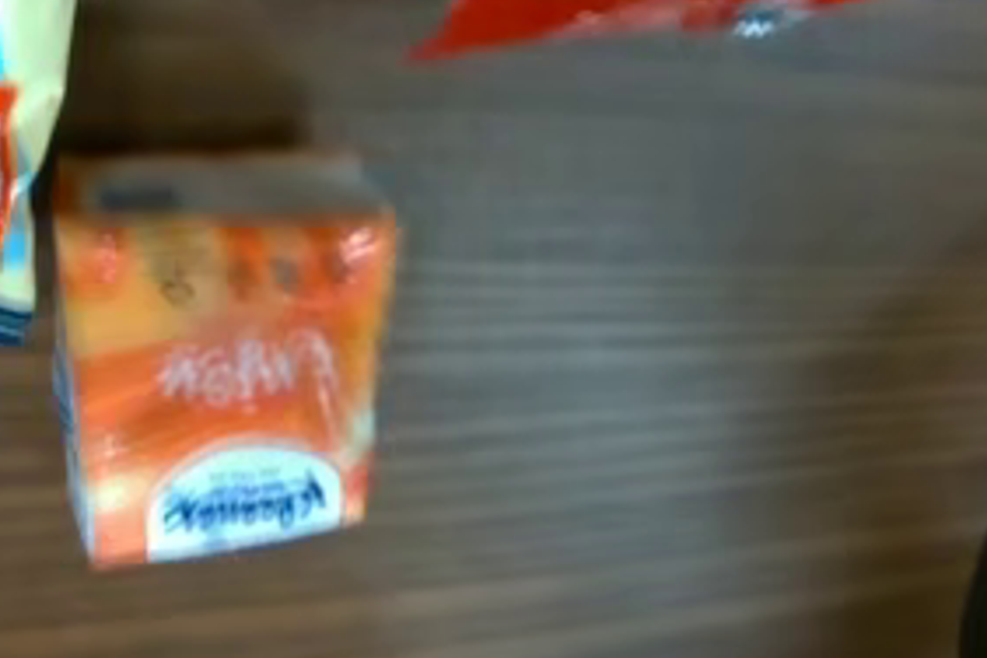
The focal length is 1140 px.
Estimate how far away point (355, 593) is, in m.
0.269
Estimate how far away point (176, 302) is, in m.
0.176
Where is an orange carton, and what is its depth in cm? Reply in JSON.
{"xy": [229, 253], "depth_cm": 17.4}
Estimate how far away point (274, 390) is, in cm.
19.1
